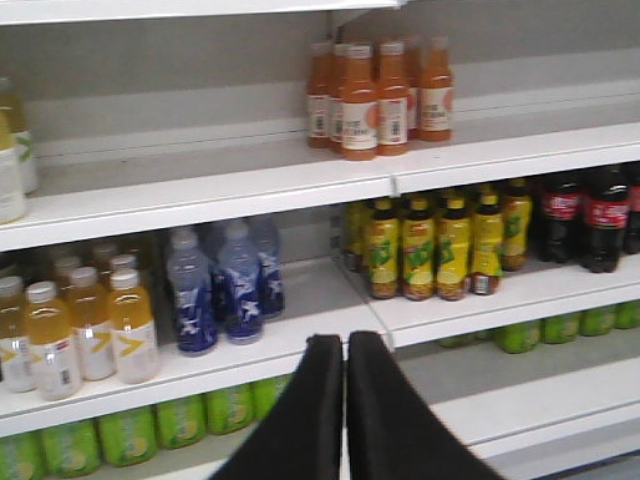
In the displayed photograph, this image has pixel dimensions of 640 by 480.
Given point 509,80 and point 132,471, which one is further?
point 509,80

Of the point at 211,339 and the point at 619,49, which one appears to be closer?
the point at 211,339

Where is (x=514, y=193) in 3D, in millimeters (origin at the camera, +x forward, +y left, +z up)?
(1245, -396, 94)

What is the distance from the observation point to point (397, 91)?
1072 millimetres

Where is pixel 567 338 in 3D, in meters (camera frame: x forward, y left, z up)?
(1.481, -0.594, -0.237)

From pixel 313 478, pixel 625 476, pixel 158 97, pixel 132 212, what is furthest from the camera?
pixel 625 476

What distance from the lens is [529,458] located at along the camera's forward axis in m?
1.258

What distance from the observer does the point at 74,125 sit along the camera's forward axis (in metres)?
1.160

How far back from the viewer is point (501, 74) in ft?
4.438

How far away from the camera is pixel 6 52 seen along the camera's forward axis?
3.543ft

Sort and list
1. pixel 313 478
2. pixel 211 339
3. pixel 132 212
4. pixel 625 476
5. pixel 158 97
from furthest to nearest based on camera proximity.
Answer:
pixel 625 476
pixel 158 97
pixel 211 339
pixel 132 212
pixel 313 478

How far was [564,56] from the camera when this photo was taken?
4.527 feet

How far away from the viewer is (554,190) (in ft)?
4.189

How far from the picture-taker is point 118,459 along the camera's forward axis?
1.198 metres

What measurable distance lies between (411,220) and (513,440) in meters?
0.486

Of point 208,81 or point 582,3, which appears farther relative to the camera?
point 582,3

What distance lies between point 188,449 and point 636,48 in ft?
4.374

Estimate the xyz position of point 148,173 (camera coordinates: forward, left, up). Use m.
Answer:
(1.091, 0.300, 0.116)

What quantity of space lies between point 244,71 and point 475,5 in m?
0.499

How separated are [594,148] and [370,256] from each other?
45.4 cm

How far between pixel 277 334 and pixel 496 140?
0.560 meters

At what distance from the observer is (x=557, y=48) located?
1.363 metres

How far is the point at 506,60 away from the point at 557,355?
695 millimetres
